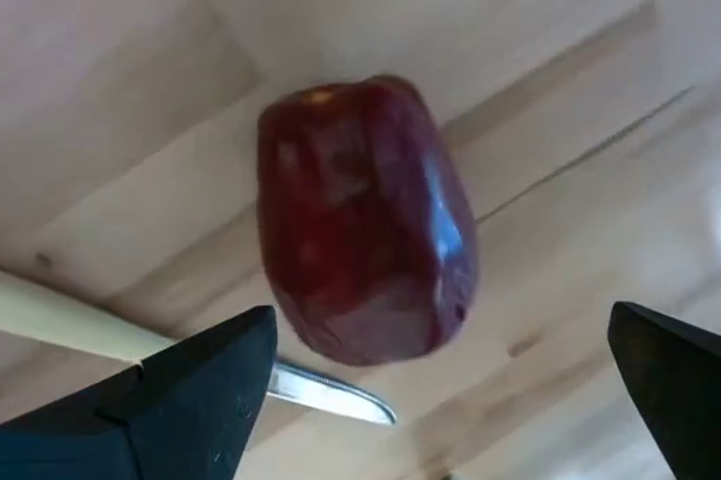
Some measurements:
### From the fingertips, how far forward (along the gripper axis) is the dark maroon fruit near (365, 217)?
about 1 cm

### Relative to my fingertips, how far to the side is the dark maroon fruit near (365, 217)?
left 2 cm

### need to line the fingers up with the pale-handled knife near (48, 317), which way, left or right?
left

